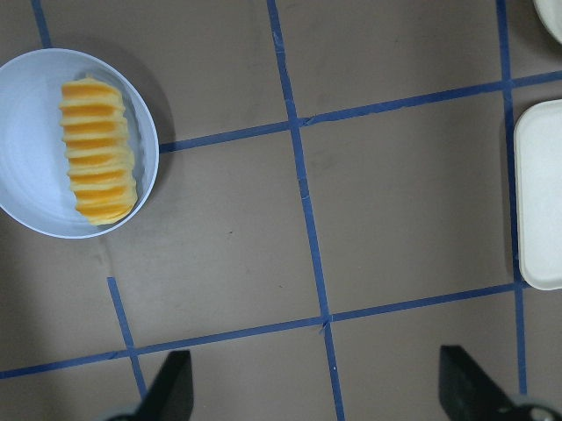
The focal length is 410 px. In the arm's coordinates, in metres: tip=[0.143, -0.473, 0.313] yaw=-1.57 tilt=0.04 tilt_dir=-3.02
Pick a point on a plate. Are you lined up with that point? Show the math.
Plate: at (38, 197)
Spot straight below the gripper: (292, 219)
Offset right in the image ~ -0.288 m
Offset up in the image ~ 0.034 m
Image right, in the arm's axes = (cos(yaw), sin(yaw)) = (cos(-1.57), sin(-1.57)) = (0.001, -1.000)
Image up, in the arm's axes = (-sin(yaw), cos(yaw)) = (1.000, 0.001)
Move = offset right * image right + offset up * image up = -0.288 * (0.001, -1.000) + 0.034 * (1.000, 0.001) = (0.034, 0.288) m
Target = tip + move = (0.143, -0.473) + (0.034, 0.288) = (0.177, -0.185) m
Length of the move = sqrt(0.034**2 + 0.288**2) = 0.290 m
Lined up (within 0.02 m)? 0.290 >= 0.02, so no
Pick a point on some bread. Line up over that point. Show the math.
Bread: at (100, 155)
Spot straight below the gripper: (292, 219)
Offset right in the image ~ -0.196 m
Offset up in the image ~ 0.080 m
Image right, in the arm's axes = (cos(yaw), sin(yaw)) = (cos(-1.57), sin(-1.57)) = (0.001, -1.000)
Image up, in the arm's axes = (-sin(yaw), cos(yaw)) = (1.000, 0.001)
Move = offset right * image right + offset up * image up = -0.196 * (0.001, -1.000) + 0.080 * (1.000, 0.001) = (0.080, 0.196) m
Target = tip + move = (0.143, -0.473) + (0.080, 0.196) = (0.223, -0.277) m
Length of the move = sqrt(0.080**2 + 0.196**2) = 0.212 m
Lined up already (within 0.02 m)? 0.212 >= 0.02, so no
